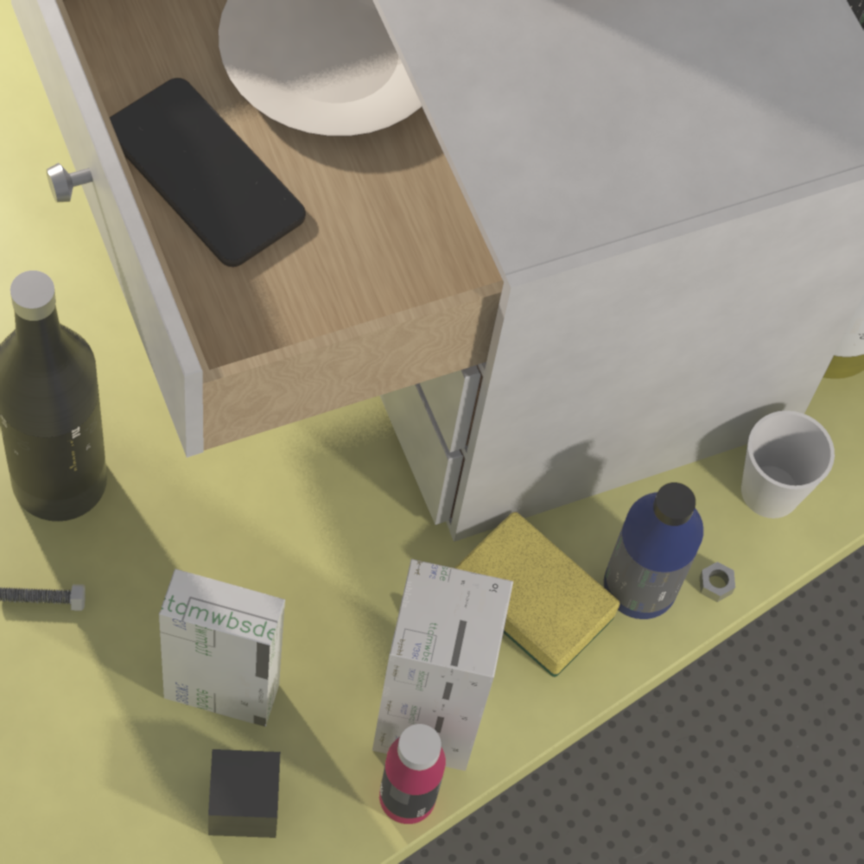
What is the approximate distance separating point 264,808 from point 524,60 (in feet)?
1.87

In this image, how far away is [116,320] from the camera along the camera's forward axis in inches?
75.48

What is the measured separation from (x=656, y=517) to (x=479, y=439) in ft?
0.48

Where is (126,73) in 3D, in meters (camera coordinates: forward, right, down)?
(1.696, -0.224, -0.262)

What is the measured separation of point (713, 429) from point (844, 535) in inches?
5.62

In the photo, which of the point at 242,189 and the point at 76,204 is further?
the point at 76,204

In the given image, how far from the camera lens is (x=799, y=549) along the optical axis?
1.88 meters

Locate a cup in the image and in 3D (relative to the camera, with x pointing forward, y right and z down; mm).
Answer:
(784, 462), at (1894, 288, 25)

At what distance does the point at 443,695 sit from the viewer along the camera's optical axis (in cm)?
163.5

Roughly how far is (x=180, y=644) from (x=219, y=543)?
18.6cm

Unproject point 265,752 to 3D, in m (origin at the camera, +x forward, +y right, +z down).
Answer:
(1.709, -0.123, 0.236)

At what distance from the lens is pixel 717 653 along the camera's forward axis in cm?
284.0

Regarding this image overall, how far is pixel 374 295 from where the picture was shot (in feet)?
5.35

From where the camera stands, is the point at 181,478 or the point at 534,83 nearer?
the point at 534,83

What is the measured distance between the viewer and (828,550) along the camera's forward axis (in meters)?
1.88

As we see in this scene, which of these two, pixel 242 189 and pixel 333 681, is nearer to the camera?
pixel 242 189

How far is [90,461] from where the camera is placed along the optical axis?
1.77m

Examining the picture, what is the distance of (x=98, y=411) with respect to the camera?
173.0 cm

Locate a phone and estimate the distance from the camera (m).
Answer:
(206, 172), 1.654 m
